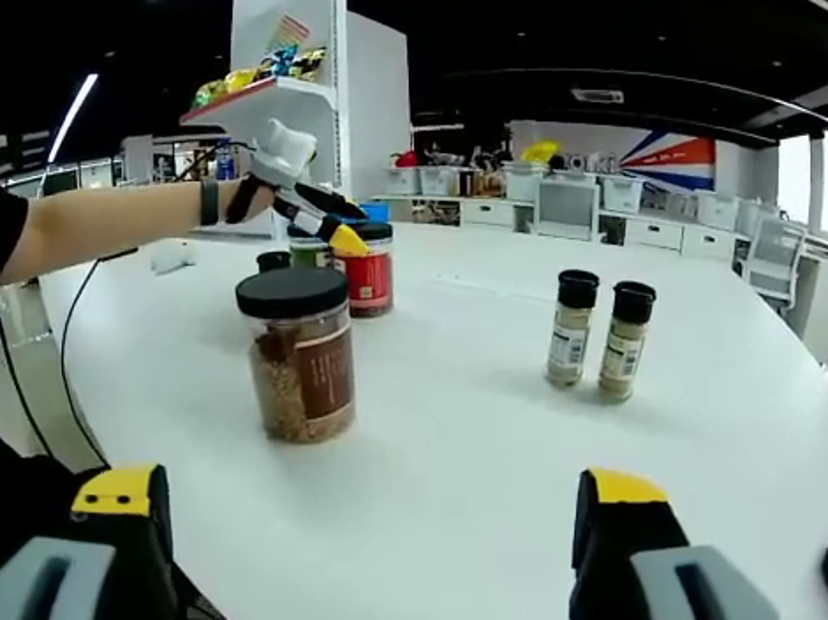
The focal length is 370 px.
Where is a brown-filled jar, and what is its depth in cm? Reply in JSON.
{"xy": [298, 356], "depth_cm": 25.1}
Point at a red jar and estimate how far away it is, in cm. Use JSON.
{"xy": [367, 275], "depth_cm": 49.7}
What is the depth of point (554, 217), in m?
2.224
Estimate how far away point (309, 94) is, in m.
1.166
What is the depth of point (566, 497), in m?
0.198
